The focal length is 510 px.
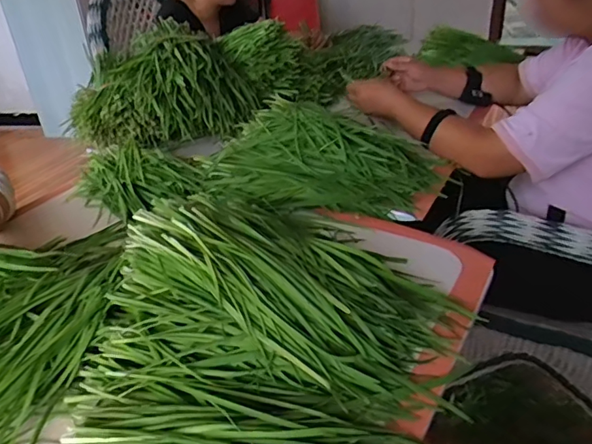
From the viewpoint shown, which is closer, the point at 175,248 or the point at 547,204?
the point at 175,248

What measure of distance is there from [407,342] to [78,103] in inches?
36.52

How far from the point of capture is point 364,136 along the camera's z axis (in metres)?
0.899

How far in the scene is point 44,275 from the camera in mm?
616

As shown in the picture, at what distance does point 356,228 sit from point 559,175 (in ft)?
1.505

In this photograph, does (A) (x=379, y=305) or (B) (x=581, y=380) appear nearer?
(A) (x=379, y=305)

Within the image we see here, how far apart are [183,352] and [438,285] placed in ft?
1.104

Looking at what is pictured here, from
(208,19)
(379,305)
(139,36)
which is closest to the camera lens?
(379,305)

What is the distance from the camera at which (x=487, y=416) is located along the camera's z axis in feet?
4.344

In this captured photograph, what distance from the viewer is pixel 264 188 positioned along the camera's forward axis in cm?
84.4

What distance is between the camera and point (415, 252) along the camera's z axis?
2.394 feet

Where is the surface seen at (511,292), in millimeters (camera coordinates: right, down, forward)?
(449, 148, 1090)

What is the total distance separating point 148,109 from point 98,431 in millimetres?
696

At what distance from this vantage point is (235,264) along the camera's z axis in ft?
1.834

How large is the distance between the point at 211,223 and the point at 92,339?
185 millimetres

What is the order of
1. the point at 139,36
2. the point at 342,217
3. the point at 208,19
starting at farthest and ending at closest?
the point at 208,19 → the point at 139,36 → the point at 342,217

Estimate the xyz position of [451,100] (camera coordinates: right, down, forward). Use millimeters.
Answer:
(377, -295, 1250)

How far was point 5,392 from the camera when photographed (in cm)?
51.3

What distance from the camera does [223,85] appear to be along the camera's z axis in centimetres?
105.8

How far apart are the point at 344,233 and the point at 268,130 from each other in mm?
281

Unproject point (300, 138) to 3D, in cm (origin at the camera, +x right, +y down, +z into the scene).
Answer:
(0.9, -15.1, 92.3)

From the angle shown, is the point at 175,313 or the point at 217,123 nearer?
the point at 175,313

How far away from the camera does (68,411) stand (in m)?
0.524
